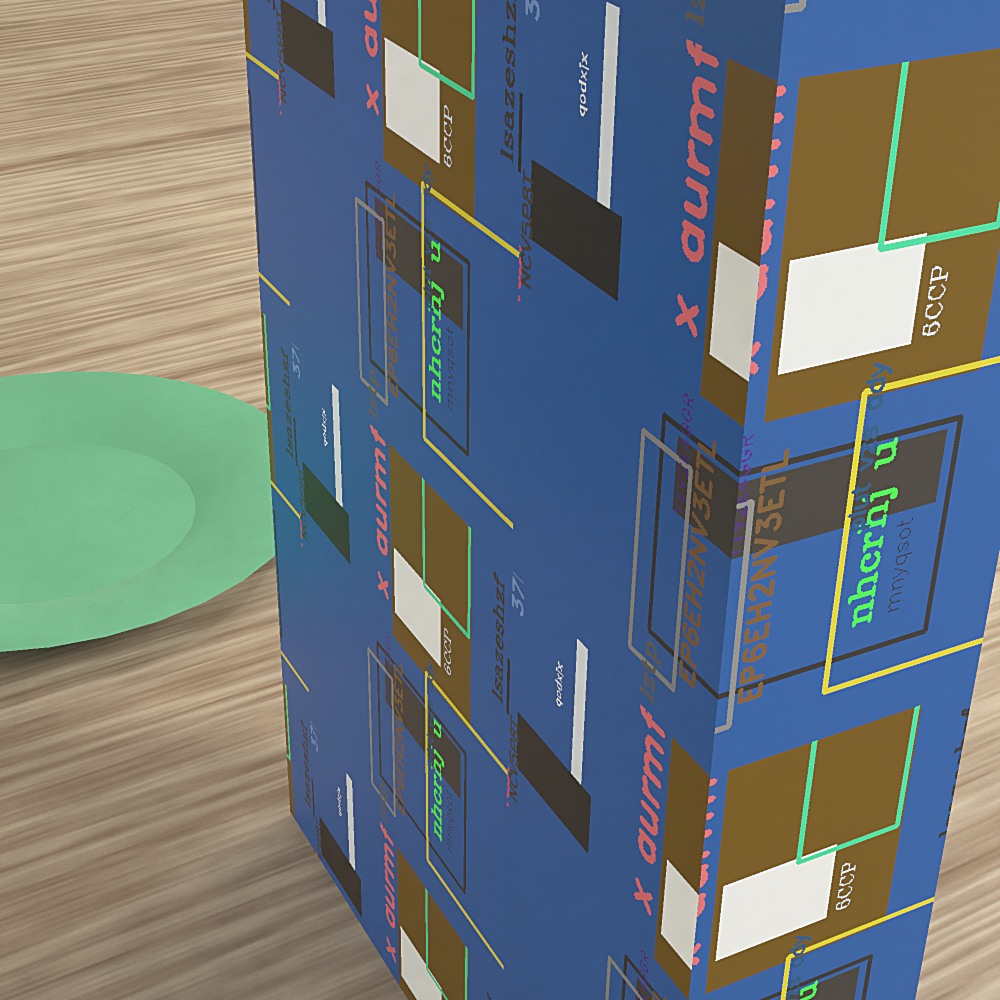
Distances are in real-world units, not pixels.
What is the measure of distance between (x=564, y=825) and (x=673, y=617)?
0.071 m

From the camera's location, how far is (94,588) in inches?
23.04

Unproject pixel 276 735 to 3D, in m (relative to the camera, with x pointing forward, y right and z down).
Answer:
(0.525, -0.067, 0.071)

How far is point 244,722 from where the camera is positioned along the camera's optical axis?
530 mm

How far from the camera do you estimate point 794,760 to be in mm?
276

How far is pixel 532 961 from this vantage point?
0.352 meters

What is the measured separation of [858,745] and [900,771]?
13 mm

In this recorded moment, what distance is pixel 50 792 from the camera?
19.71 inches

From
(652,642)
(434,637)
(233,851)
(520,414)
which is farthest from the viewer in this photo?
(233,851)

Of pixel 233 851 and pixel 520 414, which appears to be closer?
pixel 520 414

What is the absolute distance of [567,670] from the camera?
0.306m

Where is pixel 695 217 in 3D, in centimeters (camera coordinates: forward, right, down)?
(23.7, 2.7, -3.8)

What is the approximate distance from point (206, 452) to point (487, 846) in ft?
1.077

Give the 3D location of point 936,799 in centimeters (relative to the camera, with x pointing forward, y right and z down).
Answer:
(29.9, 7.5, 5.1)

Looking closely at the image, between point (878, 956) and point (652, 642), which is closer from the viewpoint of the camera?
point (652, 642)

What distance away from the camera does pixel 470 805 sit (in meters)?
0.364

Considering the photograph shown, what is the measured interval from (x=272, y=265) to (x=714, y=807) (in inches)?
7.28

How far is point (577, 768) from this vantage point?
312mm

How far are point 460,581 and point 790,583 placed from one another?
0.099 m

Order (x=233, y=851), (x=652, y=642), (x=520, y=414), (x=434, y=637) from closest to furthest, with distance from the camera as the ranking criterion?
(x=652, y=642), (x=520, y=414), (x=434, y=637), (x=233, y=851)

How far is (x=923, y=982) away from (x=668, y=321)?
0.257 m

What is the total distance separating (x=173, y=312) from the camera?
31.06 inches
